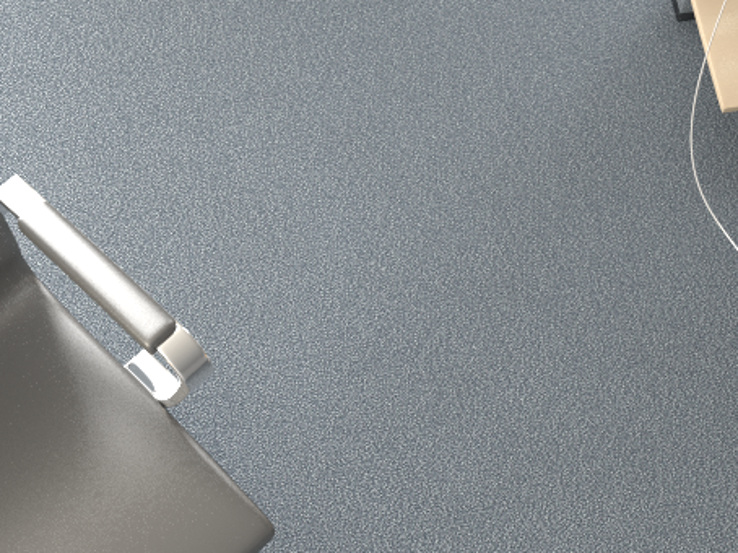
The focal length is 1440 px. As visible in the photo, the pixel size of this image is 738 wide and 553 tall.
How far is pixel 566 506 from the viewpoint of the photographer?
2.34 metres

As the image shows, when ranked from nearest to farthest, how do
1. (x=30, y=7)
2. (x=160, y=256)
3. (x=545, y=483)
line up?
1. (x=545, y=483)
2. (x=160, y=256)
3. (x=30, y=7)

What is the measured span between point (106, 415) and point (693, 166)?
1.14 meters

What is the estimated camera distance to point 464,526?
2.33m

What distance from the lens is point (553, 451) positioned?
93.5 inches

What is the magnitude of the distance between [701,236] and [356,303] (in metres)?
0.61

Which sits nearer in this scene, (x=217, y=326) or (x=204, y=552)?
(x=204, y=552)

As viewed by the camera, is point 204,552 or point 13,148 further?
point 13,148

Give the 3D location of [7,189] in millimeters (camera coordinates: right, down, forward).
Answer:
(-452, -108, 1802)

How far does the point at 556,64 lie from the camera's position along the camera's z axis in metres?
2.68

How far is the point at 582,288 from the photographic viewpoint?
8.19 feet

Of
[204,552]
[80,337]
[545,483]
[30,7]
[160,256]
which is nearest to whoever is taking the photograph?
[204,552]

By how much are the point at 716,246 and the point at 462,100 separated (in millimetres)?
524

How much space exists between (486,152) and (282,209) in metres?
0.38

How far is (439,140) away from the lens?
2.62m

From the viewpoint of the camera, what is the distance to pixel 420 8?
2.74 meters

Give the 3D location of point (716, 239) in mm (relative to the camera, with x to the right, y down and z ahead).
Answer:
(601, -61, 2529)

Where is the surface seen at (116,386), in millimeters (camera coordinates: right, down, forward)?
(-331, 144, 1875)

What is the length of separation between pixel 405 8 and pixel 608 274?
644mm

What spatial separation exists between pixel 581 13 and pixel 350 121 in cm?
48

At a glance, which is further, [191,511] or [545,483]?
[545,483]

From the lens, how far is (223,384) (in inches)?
95.9

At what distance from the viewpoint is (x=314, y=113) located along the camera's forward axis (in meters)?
2.65
